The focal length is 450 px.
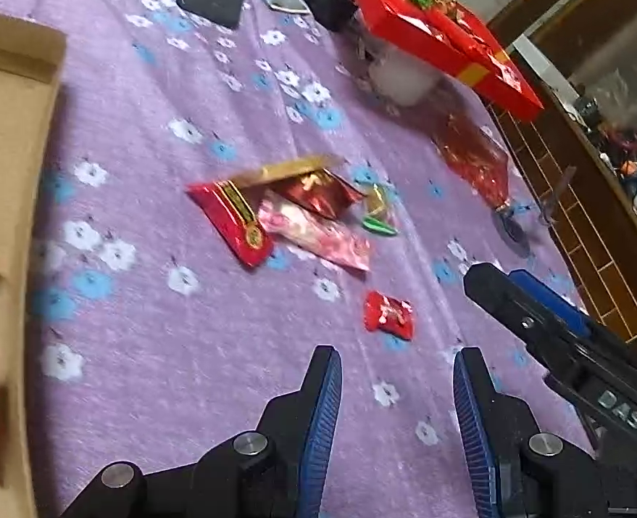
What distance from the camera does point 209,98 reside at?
345mm

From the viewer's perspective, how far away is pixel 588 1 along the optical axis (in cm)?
118.9

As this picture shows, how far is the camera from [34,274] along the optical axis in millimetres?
194

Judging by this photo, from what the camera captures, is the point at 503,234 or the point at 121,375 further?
the point at 503,234

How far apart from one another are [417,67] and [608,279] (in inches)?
31.75

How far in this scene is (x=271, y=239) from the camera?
29.8 cm

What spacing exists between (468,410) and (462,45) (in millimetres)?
440

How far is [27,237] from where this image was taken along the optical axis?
16.6 centimetres

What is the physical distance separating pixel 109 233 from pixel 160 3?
0.284 metres

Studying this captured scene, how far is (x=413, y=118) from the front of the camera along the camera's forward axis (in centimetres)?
56.4

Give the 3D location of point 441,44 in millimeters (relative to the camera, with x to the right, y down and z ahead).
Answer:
(119, -220, 407)

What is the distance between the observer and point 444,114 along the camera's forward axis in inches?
24.96

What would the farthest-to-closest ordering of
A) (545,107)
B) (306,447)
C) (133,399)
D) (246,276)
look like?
1. (545,107)
2. (246,276)
3. (133,399)
4. (306,447)

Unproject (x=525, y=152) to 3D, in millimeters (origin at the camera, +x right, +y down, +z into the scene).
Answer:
(635, -335, 1254)

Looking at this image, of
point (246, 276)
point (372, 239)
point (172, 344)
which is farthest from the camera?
point (372, 239)

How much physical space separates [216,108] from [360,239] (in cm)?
15.8

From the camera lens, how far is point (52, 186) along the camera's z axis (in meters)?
0.224

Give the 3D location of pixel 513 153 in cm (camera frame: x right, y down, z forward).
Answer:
(60.8, -33.8, 129.0)

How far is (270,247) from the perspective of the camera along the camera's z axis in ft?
0.966

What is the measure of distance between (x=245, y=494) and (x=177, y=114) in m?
0.299

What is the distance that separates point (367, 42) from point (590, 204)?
0.807 m

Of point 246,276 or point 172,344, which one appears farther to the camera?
point 246,276
